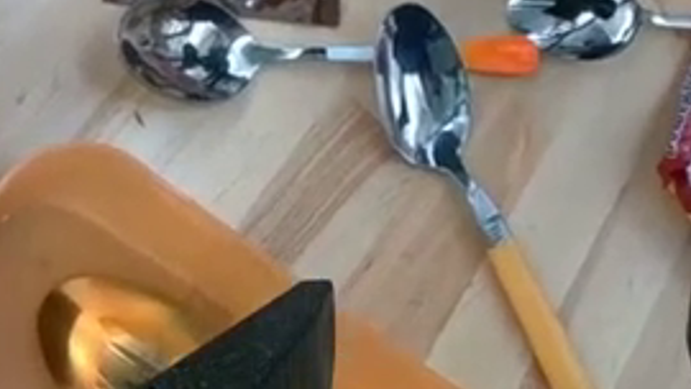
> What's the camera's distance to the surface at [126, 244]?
10.3 in.
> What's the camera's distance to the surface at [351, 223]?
11.7 in.
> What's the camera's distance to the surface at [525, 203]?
13.1 in.
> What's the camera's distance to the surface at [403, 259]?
12.1 in.
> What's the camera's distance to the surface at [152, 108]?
10.5 in.
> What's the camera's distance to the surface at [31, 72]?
9.9 in.
